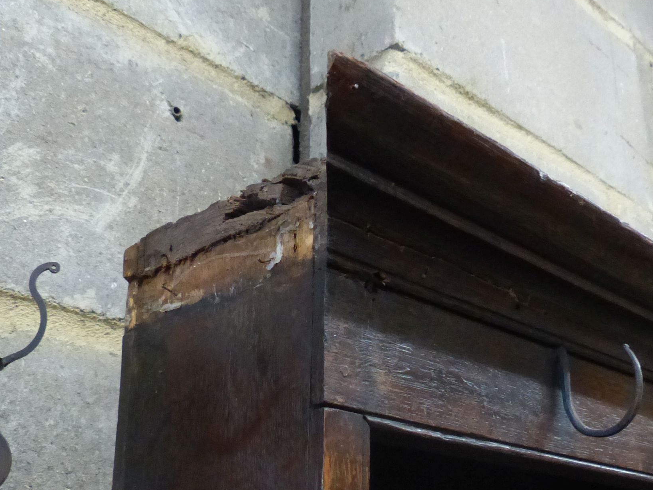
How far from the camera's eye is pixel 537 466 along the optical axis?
59cm

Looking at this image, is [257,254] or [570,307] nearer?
[257,254]

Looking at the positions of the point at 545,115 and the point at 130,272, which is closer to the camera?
the point at 130,272

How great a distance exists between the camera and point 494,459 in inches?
21.6

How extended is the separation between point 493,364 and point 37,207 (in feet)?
1.04

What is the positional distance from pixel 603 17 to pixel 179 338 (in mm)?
787

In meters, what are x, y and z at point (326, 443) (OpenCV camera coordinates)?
(0.00, 0.09, 0.42)

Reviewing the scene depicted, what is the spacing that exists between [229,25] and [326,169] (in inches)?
15.1

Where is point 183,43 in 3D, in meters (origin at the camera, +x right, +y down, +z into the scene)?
(-0.12, -0.16, 0.76)

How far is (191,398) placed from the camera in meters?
0.49

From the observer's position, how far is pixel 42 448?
0.56 meters

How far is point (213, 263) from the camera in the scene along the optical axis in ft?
1.68

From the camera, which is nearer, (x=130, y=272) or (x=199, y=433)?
(x=199, y=433)

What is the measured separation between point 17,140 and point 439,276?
300mm

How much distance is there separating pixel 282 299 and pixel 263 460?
0.08 metres

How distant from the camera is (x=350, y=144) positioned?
45 cm

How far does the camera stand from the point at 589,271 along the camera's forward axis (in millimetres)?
604

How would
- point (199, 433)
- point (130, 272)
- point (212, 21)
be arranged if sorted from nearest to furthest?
point (199, 433), point (130, 272), point (212, 21)

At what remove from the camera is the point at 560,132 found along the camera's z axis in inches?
36.1

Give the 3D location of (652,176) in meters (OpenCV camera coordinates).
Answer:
(0.43, -0.09, 1.17)

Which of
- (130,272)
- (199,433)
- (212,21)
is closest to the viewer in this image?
(199,433)

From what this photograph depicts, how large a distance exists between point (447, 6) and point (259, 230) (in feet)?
1.35

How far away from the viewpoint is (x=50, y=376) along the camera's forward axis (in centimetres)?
58
